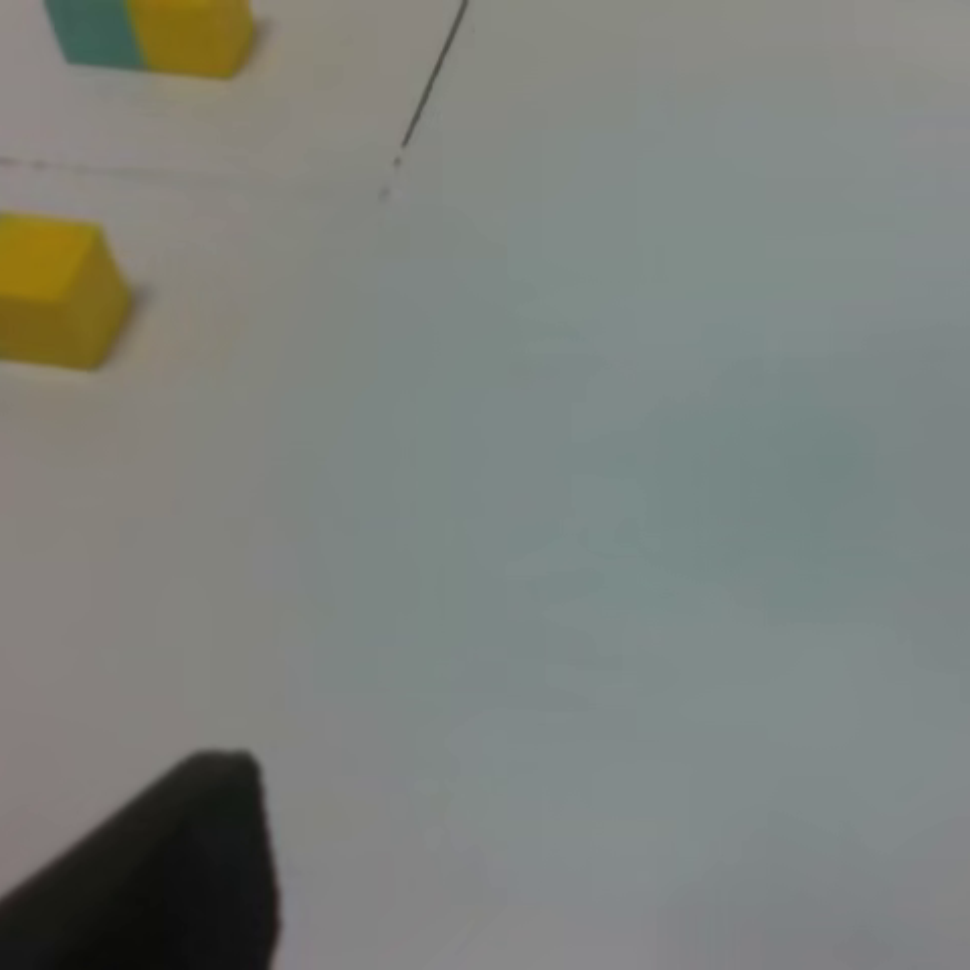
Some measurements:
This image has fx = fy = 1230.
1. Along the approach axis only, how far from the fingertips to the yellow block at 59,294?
326 millimeters
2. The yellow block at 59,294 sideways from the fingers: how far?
Left 192 millimeters
